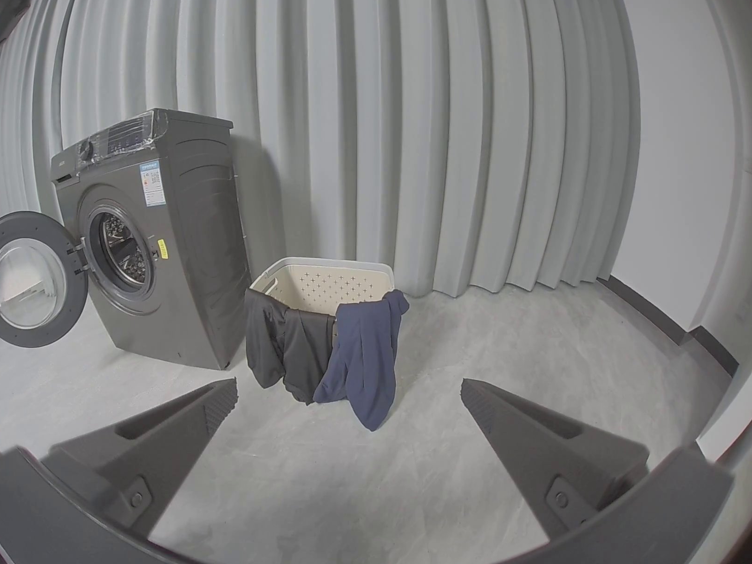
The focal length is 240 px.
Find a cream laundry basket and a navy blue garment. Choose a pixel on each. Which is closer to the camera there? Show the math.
Cream laundry basket: at (304, 284), depth ≈ 83.7 cm
Navy blue garment: at (360, 376), depth ≈ 55.1 cm
Compare the depths: 55.1 < 83.7
Answer: navy blue garment
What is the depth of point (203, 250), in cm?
67.1
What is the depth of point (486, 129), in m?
0.85
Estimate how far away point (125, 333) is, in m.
0.73
